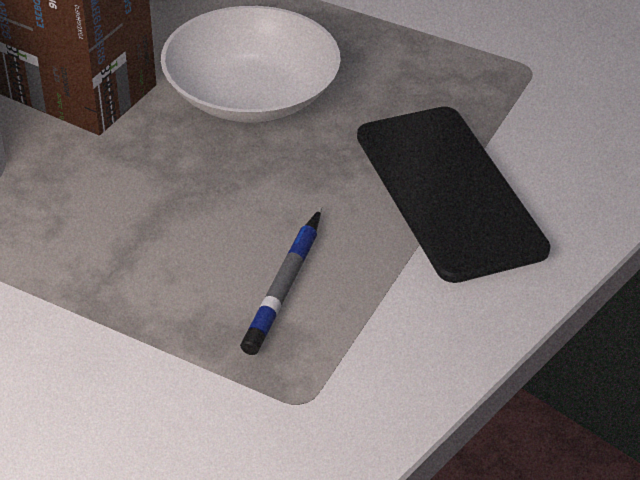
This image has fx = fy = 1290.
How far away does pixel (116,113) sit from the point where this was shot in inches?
34.2in
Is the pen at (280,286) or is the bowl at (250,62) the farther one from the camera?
the bowl
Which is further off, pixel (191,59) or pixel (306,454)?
pixel (191,59)
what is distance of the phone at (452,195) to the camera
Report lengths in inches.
32.0in
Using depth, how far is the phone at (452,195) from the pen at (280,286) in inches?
5.3in
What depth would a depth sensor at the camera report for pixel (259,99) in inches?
34.9in
